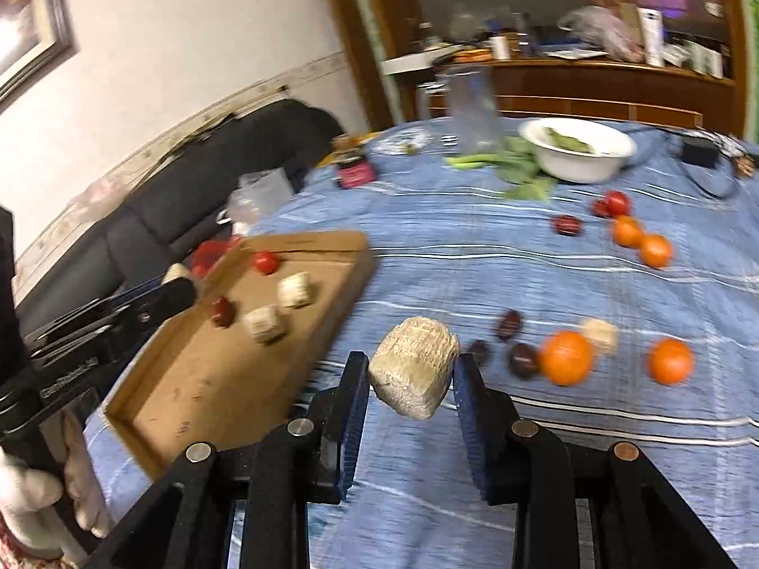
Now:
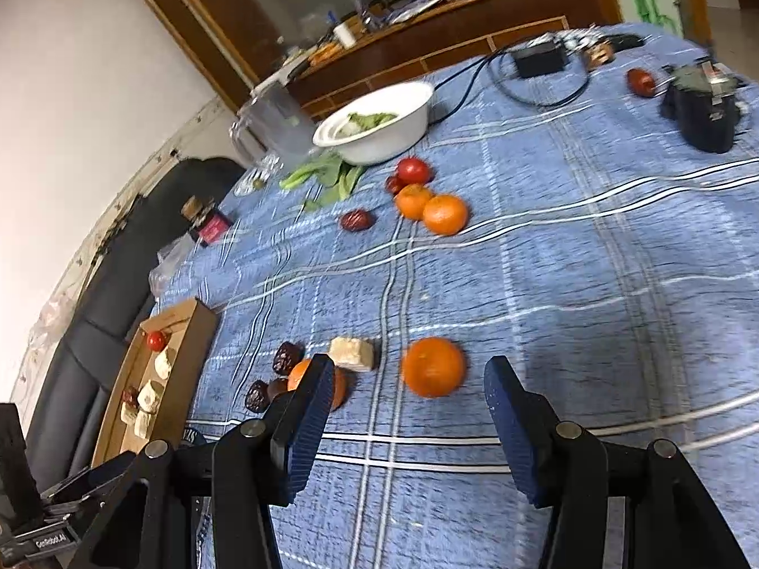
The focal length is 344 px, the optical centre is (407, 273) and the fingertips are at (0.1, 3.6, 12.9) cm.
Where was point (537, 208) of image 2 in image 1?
[714, 271]
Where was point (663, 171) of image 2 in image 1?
out of view
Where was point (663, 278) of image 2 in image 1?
out of view
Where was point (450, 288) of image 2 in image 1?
[665, 308]
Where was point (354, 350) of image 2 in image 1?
[612, 333]
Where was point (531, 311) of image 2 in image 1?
[722, 340]
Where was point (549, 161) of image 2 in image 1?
[719, 239]
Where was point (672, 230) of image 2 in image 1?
out of view
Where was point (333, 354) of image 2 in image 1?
[589, 332]
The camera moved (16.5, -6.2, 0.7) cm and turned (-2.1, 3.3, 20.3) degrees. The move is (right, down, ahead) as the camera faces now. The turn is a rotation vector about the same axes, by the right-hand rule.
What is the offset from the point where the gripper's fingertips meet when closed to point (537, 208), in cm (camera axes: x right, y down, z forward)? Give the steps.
In image 1: (714, 271)
Lens distortion: too large to triangulate
Depth ≈ 23.2 cm
Right of the camera ≈ 9.3 cm
Down from the camera ≈ -4.7 cm
Offset = (right, down, depth) − fingertips = (9.3, -4.7, 23.2) − (0.1, 3.6, 12.9) = (9.2, -8.3, 10.3) cm
Would closing now pinch that exact spot? no
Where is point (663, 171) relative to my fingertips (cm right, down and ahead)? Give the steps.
In image 1: out of view, so can't triangulate
Depth ≈ 19.0 cm
Right of the camera ≈ 18.6 cm
Down from the camera ≈ -7.4 cm
Offset = (right, down, depth) − fingertips = (18.6, -7.4, 19.0) − (0.1, 3.6, 12.9) = (18.5, -11.0, 6.1) cm
Would closing now pinch that exact spot? no
